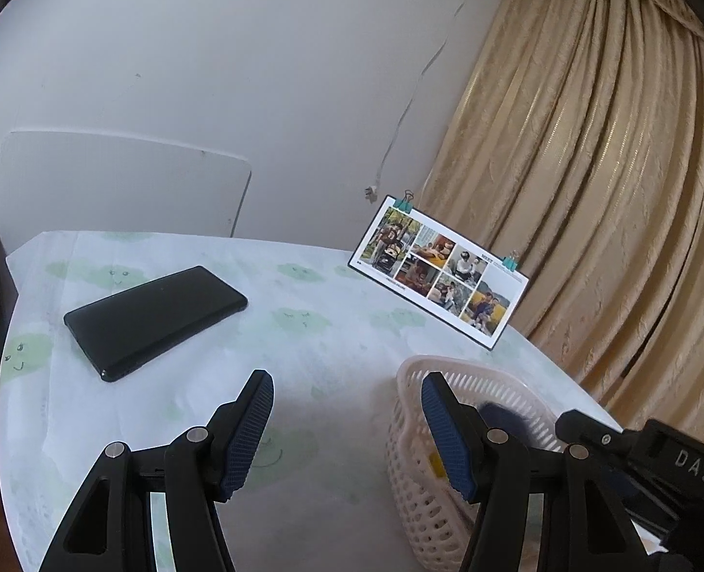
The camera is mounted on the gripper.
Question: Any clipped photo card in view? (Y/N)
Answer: Y

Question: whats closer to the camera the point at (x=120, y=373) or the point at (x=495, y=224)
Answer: Of the point at (x=120, y=373) and the point at (x=495, y=224), nearest the camera position is the point at (x=120, y=373).

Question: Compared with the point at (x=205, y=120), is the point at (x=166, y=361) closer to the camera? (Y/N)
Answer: Y

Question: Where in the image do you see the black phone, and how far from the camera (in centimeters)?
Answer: (x=156, y=321), 19 centimeters

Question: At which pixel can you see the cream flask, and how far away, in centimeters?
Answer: This photo doesn't show any cream flask.

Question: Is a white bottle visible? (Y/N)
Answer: N

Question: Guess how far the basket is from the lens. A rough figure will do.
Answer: Relative to the camera, the basket sits at a depth of 23 centimeters.

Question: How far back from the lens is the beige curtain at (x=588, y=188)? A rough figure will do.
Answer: Looking through the camera, the beige curtain at (x=588, y=188) is about 70 centimeters away.

